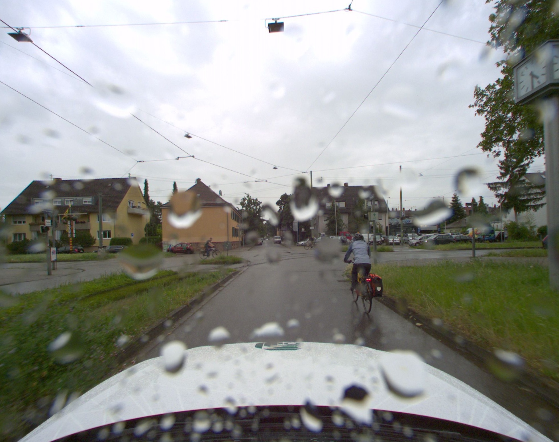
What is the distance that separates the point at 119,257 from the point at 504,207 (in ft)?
185

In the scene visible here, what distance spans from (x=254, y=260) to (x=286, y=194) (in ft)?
154

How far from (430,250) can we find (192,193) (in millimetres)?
33324

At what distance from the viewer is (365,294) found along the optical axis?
5.68 metres

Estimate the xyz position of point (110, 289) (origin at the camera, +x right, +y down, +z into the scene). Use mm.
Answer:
(-5169, 2074, 8191)

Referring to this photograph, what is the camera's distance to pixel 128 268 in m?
11.8

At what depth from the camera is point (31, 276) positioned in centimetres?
1423

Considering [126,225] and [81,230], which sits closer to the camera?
[81,230]

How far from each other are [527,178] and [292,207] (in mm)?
39849

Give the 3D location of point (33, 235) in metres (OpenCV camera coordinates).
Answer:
(-40.36, 2.34, 44.24)

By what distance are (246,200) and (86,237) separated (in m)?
36.0

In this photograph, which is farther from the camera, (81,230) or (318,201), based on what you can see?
(318,201)

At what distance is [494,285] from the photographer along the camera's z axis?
5.65 metres

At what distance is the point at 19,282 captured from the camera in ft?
39.0

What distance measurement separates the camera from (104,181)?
50.2m

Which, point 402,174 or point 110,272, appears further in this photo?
point 402,174

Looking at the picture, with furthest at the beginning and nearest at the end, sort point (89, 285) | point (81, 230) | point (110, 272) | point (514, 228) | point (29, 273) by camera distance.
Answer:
1. point (514, 228)
2. point (81, 230)
3. point (29, 273)
4. point (110, 272)
5. point (89, 285)

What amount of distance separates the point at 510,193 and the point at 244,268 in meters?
48.7

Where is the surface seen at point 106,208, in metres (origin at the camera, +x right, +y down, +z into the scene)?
(-28.14, -2.00, 44.38)

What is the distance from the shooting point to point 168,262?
20101 mm

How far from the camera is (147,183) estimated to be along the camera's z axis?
7326cm

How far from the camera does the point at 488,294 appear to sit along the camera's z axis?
5.15 metres

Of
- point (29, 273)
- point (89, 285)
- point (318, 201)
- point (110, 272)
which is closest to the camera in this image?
point (89, 285)
